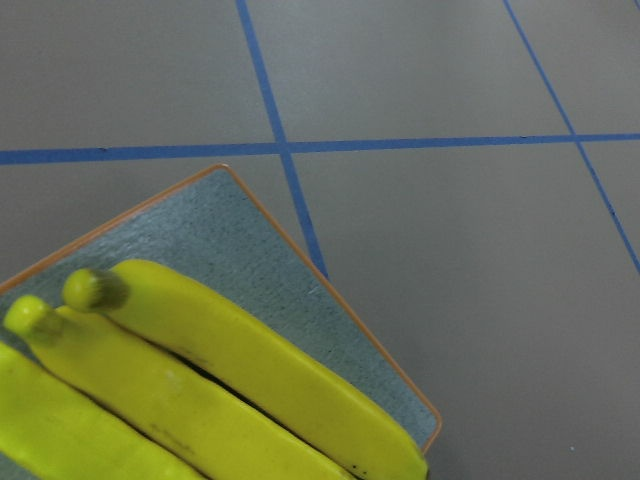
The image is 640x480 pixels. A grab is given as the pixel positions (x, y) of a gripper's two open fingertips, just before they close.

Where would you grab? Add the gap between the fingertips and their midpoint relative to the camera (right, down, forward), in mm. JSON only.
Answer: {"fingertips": [[99, 337], [103, 247]], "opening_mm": 40, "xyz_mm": [-97, 22, 206]}

